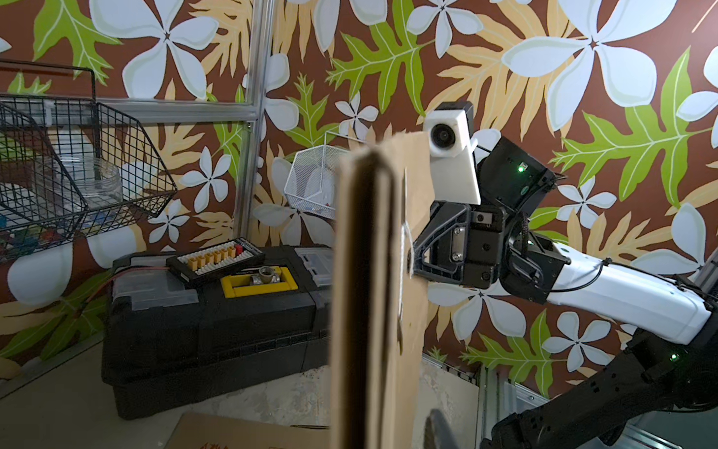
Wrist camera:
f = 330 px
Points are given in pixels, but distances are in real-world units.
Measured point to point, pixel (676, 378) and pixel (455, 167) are 0.373 meters apart.
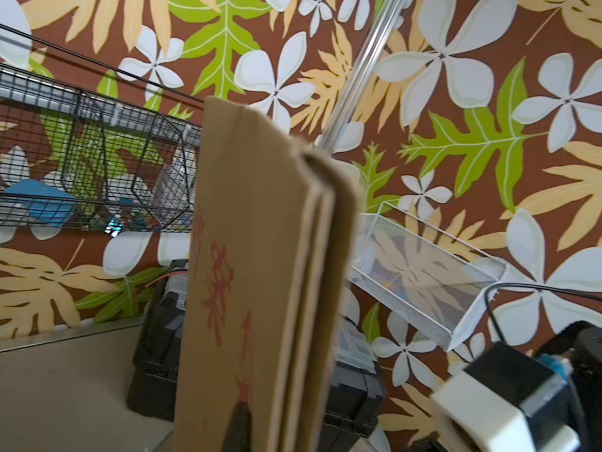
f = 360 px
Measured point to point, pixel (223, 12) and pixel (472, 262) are 0.601 meters apart.
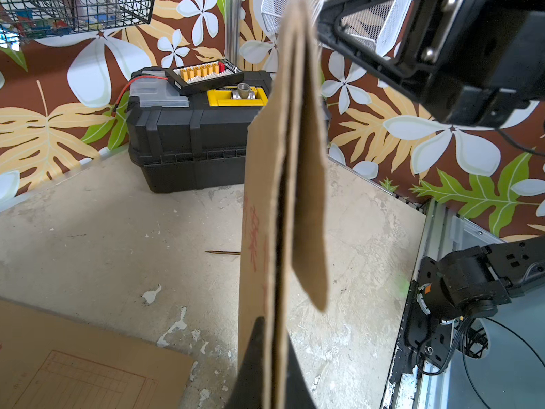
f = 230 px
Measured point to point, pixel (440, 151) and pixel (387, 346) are 0.446 meters apart.
